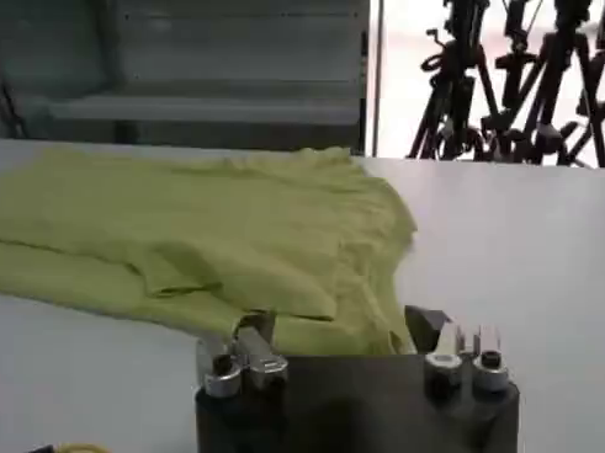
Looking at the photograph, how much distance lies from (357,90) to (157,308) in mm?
1115

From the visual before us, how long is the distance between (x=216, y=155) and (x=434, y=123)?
0.720 meters

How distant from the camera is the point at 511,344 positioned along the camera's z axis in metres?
0.243

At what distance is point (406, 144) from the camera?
145.6 cm

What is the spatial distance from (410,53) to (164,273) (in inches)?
49.32

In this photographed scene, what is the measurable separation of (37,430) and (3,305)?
0.424 feet

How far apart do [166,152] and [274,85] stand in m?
0.818

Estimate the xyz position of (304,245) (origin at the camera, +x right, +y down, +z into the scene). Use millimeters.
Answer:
(3, 16, 349)

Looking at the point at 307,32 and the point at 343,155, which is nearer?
the point at 343,155

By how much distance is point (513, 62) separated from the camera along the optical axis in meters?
1.004

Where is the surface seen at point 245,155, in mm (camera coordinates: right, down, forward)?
(-77, -97, 569)

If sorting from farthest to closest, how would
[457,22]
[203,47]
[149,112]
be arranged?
[203,47] > [149,112] > [457,22]

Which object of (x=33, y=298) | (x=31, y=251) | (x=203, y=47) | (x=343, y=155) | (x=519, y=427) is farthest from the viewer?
(x=203, y=47)

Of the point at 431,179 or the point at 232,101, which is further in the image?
the point at 232,101

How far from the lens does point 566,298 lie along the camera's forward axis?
0.911ft

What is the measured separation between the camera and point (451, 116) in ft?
3.377

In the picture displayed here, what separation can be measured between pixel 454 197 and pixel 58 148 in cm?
56.9

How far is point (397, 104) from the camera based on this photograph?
55.51 inches

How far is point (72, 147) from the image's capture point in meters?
0.641

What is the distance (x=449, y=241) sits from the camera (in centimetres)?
35.2

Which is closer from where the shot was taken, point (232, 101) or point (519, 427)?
point (519, 427)

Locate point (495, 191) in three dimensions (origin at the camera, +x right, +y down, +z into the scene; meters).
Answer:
(0.216, -0.039, 0.440)

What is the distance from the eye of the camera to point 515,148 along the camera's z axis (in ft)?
3.673
